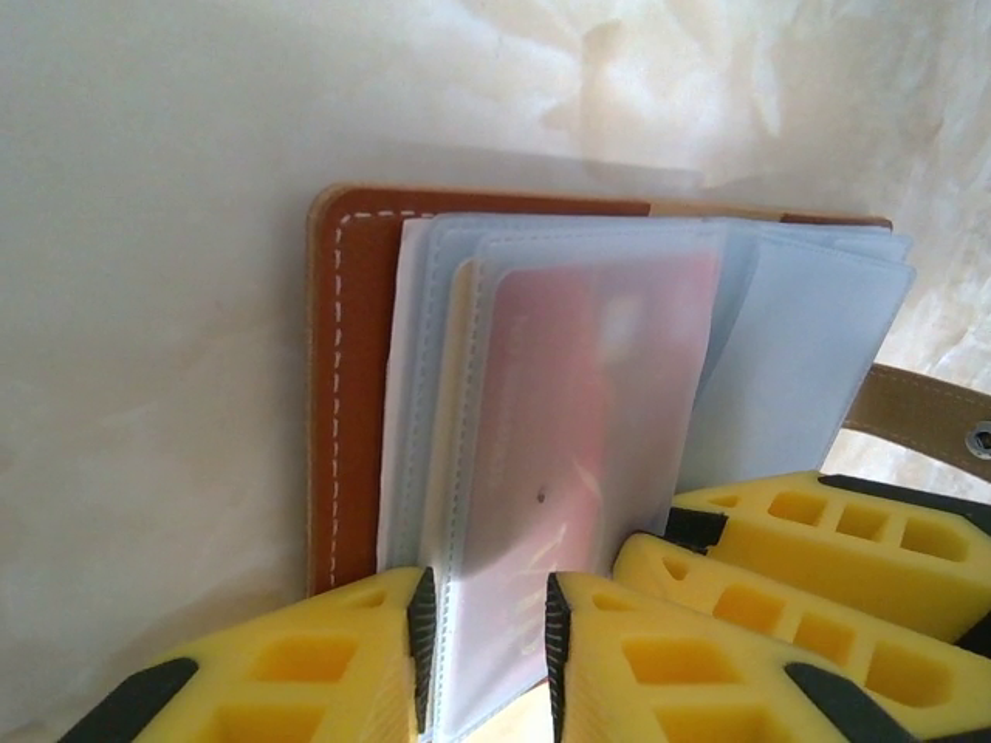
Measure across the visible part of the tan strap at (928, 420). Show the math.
Real span ≈ 2.0 cm
Opposite edges: (917, 451), (944, 382)
Span in pixels = √((944 − 917)² + (451 − 382)²) = 74 px
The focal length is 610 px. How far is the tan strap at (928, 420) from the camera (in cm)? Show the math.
Distance from the camera = focal length × real span / span in pixels = 610 × 2.0 / 74 = 16.5 cm
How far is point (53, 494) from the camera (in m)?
0.066
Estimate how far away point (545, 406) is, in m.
0.095
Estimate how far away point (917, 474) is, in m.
0.276
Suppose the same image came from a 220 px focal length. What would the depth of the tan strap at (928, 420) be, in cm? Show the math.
Distance from the camera = focal length × real span / span in pixels = 220 × 2.0 / 74 = 5.9 cm
